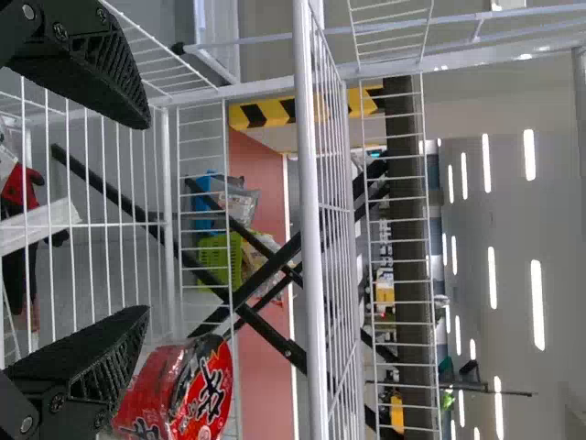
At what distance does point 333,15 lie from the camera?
4.927ft

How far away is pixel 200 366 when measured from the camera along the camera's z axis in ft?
1.316

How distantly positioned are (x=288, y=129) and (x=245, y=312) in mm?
1251

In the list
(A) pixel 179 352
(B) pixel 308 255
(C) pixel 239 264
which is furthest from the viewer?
(C) pixel 239 264

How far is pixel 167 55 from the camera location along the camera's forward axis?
1171mm

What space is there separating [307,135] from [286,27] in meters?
1.552

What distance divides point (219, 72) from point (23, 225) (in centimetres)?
106.7

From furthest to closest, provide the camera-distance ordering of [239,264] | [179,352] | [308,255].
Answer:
[239,264] > [179,352] > [308,255]

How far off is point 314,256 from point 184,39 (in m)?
1.325

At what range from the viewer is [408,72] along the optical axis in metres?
0.453

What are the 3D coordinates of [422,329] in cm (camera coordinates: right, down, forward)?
(16.2, 14.1, 44.5)

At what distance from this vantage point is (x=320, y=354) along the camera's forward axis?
0.731 feet

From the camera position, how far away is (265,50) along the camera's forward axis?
153.2 cm

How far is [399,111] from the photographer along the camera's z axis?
0.453 m

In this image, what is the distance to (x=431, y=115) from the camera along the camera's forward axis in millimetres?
1548

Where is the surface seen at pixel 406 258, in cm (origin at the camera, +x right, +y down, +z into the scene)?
(14.3, 5.3, 45.1)

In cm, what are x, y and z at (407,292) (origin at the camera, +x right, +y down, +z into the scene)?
(14.5, 9.6, 45.1)

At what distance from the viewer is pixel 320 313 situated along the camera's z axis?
0.223 meters

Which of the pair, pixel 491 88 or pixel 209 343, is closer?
pixel 209 343

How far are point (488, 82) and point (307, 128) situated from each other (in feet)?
4.561

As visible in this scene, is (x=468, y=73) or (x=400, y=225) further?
(x=468, y=73)

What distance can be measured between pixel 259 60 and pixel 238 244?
838 millimetres

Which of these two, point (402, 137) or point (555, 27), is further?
point (555, 27)
